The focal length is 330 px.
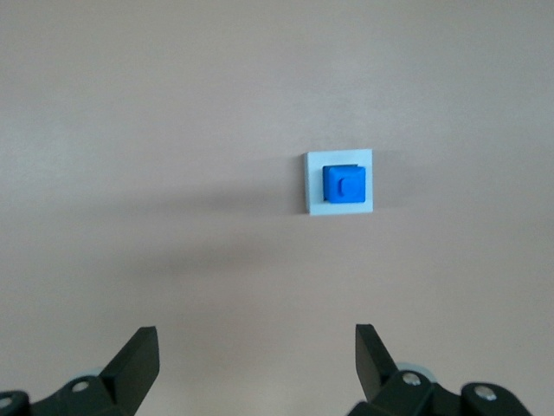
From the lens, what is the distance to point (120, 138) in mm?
543

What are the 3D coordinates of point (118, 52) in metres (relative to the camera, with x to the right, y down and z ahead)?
(-0.257, -0.247, 0.522)

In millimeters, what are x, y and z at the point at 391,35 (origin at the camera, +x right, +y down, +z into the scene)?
(174, -271, 521)

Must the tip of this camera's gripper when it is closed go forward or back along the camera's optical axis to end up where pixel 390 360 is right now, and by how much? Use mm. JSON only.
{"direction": "back", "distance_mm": 49}

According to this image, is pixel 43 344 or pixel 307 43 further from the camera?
pixel 43 344

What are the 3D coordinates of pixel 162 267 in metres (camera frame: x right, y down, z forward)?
(-0.205, 0.102, 0.576)

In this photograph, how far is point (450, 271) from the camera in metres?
0.579

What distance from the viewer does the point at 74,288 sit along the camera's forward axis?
0.580 meters

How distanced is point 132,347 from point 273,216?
44.7 cm

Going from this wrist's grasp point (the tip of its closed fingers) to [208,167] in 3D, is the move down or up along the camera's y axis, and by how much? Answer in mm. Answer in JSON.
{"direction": "up", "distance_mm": 121}

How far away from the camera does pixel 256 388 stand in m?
0.611

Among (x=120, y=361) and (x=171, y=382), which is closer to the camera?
(x=120, y=361)

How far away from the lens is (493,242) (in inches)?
22.51

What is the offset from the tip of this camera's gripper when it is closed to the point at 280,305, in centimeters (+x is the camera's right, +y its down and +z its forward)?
(0.8, 11.7, 43.2)

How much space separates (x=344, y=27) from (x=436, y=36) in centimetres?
14.6

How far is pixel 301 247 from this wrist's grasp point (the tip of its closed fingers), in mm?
420

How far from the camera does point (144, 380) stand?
12.8 centimetres

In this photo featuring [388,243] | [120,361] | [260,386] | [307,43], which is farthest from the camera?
[260,386]

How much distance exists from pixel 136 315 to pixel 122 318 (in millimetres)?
26

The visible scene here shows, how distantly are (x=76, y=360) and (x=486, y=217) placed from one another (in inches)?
30.31

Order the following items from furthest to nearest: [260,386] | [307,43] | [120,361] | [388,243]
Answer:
[260,386] → [388,243] → [307,43] → [120,361]

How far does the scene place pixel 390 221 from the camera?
0.565 m

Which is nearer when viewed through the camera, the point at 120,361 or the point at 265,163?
the point at 120,361

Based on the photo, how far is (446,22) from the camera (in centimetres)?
51.8

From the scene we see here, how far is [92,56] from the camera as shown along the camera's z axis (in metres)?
0.523

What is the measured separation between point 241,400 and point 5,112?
63.9 cm

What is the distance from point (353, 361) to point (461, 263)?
25.9cm
